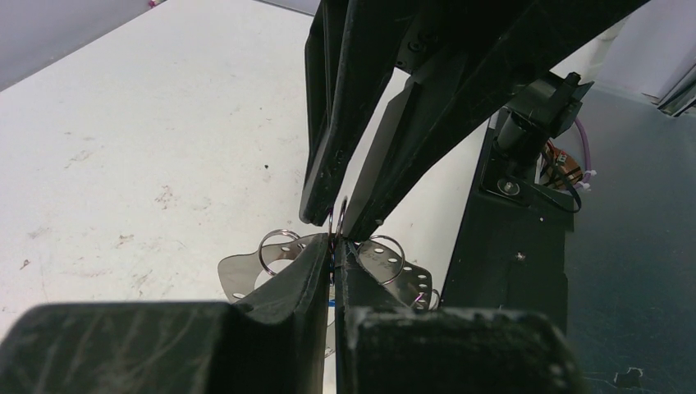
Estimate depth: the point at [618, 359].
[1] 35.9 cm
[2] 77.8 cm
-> [1] 35.9 cm
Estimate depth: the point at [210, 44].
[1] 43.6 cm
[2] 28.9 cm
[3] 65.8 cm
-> [3] 65.8 cm
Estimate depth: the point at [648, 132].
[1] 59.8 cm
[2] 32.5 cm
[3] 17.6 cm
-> [1] 59.8 cm
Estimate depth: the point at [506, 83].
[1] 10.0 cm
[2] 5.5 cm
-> [1] 10.0 cm
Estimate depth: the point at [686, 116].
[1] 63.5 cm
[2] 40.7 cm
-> [1] 63.5 cm
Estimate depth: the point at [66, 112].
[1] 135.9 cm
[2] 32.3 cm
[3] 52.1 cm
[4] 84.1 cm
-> [3] 52.1 cm
